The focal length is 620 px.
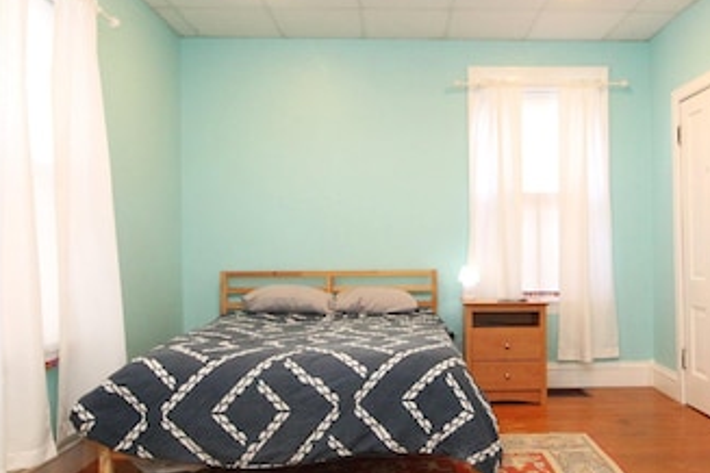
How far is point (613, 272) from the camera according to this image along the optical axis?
14.6ft

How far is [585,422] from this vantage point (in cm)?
361

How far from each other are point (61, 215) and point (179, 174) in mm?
1901

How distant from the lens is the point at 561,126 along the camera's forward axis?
14.7 feet

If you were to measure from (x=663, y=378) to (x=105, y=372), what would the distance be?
11.8 feet

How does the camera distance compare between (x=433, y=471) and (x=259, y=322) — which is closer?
(x=433, y=471)

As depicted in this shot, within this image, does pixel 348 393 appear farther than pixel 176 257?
No

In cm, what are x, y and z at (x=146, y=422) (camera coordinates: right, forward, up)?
(-83, 262, -76)

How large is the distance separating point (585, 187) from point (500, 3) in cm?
146

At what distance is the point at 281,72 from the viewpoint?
469cm

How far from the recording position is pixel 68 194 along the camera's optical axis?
2.90 metres

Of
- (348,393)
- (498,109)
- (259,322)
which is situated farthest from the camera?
(498,109)

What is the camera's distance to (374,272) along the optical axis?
180 inches

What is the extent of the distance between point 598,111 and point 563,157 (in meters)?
0.43

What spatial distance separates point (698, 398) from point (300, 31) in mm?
3664

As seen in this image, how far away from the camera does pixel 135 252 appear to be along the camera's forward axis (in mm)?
3919

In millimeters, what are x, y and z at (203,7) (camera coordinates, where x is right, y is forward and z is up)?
(-933, 4139, 1447)

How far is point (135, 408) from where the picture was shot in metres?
2.63

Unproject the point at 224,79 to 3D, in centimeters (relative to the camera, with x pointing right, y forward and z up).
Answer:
(-92, 473, 114)

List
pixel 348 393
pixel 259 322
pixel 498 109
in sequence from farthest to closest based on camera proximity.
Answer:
pixel 498 109, pixel 259 322, pixel 348 393

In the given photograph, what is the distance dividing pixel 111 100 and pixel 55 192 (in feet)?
3.33

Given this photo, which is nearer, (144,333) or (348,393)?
(348,393)

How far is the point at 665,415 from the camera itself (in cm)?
367
